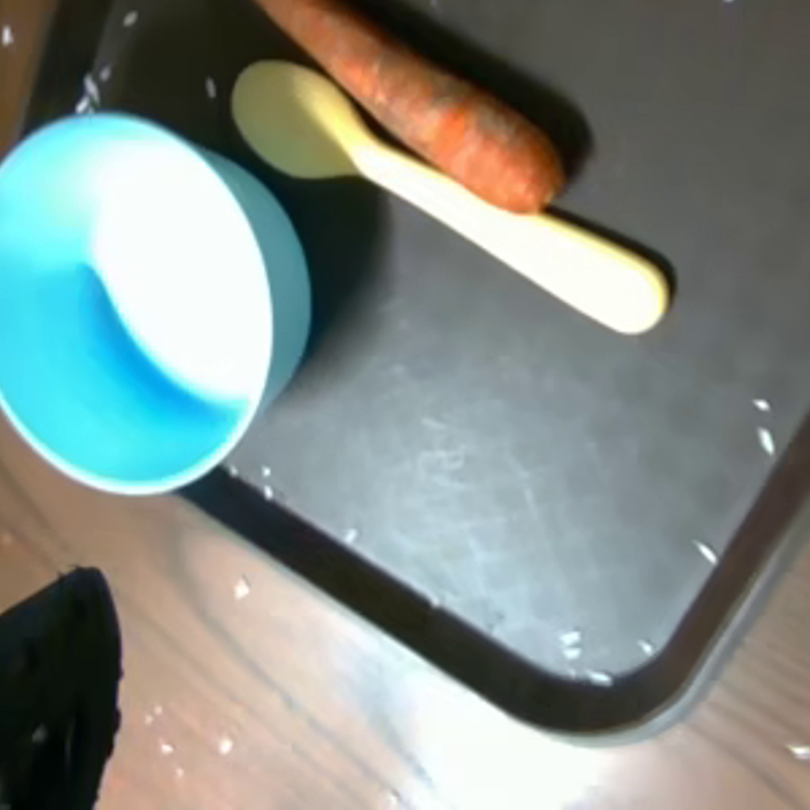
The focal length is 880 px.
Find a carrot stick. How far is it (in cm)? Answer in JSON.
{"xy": [460, 130], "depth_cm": 24.7}
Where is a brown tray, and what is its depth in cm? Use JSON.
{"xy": [508, 476], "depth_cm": 28.5}
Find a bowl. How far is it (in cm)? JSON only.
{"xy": [136, 271], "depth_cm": 32.0}
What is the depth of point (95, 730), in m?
0.09
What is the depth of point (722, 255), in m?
0.25
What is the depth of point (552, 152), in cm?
25.0
